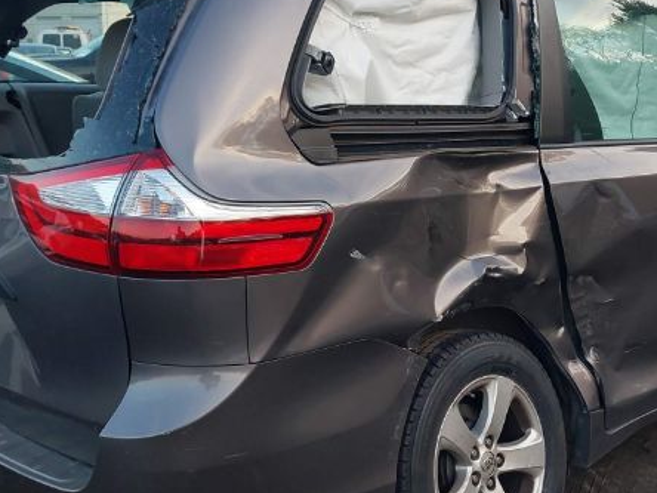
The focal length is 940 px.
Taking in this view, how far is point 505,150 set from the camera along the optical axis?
261 centimetres

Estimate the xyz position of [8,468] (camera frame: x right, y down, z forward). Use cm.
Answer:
(-74, 52, 224)

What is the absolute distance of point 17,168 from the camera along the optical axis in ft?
7.30

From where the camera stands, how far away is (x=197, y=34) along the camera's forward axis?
84.2 inches

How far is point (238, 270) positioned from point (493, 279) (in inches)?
31.0

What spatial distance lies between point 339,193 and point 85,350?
672mm

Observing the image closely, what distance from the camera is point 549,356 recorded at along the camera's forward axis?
2.75m

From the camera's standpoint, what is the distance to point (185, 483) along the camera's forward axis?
2.04 meters

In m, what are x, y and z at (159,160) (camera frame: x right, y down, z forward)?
(-0.36, -0.18, 2.04)

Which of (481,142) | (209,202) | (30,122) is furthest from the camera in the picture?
(30,122)

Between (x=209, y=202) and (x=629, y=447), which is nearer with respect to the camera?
(x=209, y=202)

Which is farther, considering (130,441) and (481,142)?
(481,142)

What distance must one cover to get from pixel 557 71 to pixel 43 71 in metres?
3.76

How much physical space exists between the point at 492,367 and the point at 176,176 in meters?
1.04

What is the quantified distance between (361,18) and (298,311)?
0.88 meters

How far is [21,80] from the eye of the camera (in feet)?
12.8

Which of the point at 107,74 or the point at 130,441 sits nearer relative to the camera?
the point at 130,441

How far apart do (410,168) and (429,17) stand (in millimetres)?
559

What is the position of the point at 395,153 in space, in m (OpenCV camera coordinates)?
(0.17, -0.23, 2.37)

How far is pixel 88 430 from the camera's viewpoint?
2.18 metres

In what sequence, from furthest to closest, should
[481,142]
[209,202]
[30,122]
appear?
[30,122], [481,142], [209,202]

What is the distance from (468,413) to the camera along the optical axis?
2.61 meters

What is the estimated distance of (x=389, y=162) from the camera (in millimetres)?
2326
